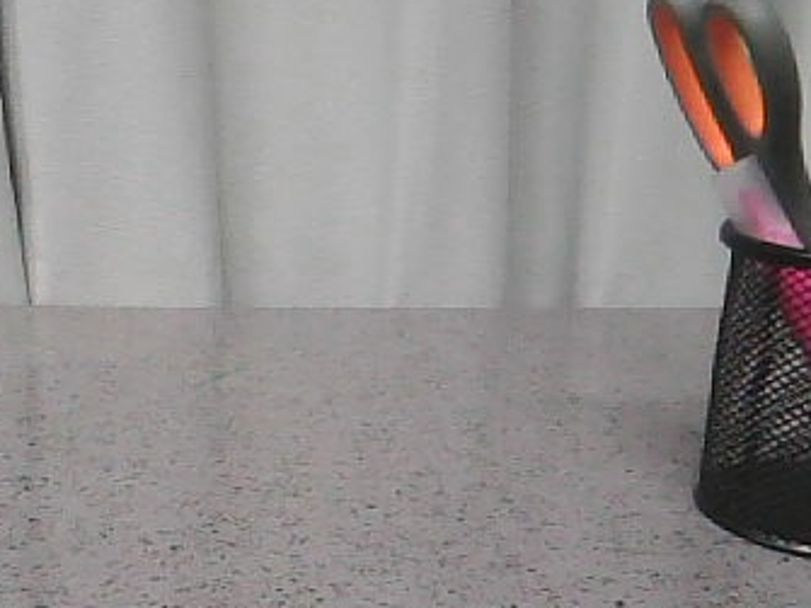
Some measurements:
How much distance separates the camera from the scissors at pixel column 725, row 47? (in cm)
36.7 centimetres
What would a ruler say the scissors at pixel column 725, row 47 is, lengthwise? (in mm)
79 millimetres
